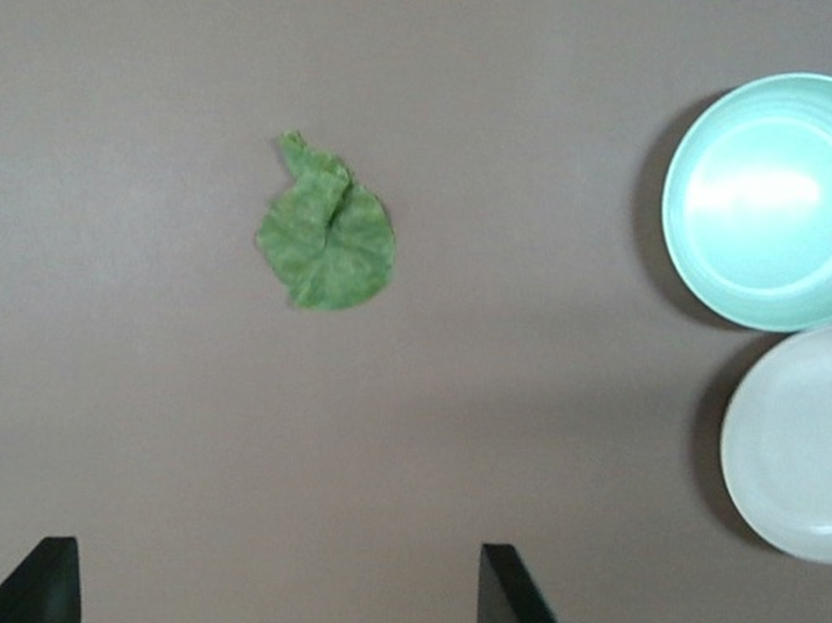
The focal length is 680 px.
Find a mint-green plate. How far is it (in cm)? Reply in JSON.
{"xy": [771, 185], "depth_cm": 54.5}
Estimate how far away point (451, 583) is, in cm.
58.8
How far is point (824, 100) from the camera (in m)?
0.53
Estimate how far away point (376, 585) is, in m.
0.59
